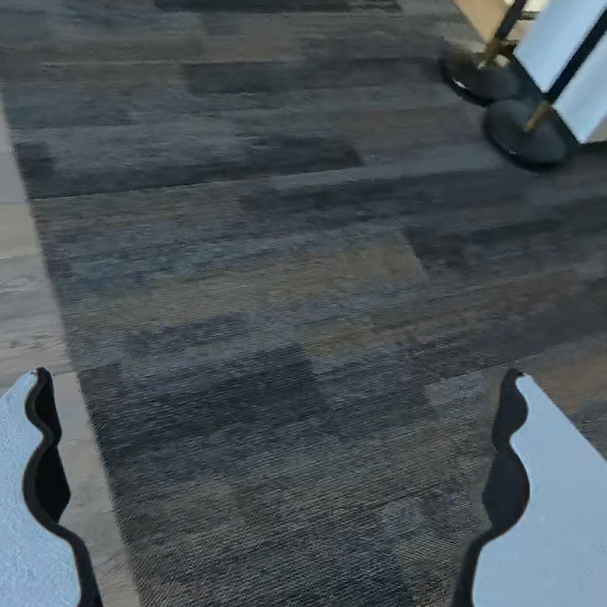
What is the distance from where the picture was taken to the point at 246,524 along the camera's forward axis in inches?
43.28

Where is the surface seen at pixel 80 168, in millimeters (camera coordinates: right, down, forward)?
(-609, -337, 1549)

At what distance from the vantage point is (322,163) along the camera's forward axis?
183.8cm

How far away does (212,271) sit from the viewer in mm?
1471

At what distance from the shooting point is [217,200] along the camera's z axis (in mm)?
1621

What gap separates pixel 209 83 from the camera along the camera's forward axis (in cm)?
190.5

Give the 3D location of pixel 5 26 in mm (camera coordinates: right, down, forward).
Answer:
(-898, -787, 1786)

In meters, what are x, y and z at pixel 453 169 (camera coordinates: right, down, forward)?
(0.490, -0.412, 2.002)

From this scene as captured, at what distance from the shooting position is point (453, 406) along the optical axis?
1.430 meters

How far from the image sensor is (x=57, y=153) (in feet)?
5.103

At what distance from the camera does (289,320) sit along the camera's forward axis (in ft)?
4.749

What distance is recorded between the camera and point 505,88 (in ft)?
7.531
